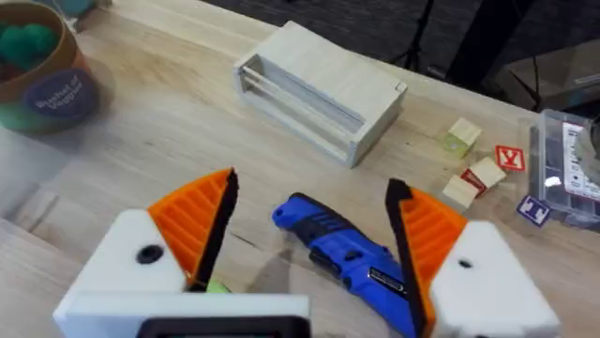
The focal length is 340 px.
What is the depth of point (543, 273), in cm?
35.1
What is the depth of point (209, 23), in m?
0.537
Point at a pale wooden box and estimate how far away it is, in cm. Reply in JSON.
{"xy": [305, 80], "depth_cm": 40.6}
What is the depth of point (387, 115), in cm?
41.0
